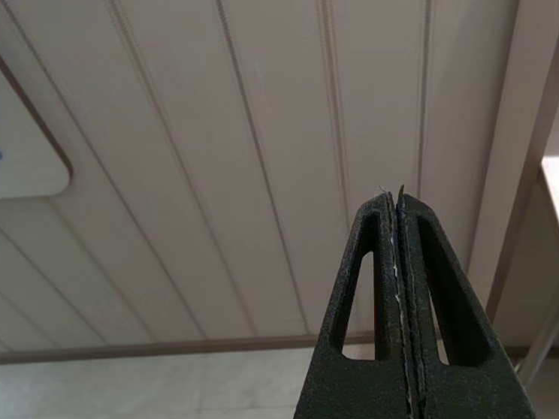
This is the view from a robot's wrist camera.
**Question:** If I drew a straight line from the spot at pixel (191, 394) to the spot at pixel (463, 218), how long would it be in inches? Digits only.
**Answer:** 28.5

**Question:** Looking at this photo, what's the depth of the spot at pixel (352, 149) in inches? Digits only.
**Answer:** 28.8

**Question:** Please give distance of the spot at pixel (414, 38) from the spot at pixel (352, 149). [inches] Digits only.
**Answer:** 7.5

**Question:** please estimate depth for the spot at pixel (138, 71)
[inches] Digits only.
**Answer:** 26.6

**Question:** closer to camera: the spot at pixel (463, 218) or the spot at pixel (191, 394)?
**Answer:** spot at pixel (463, 218)

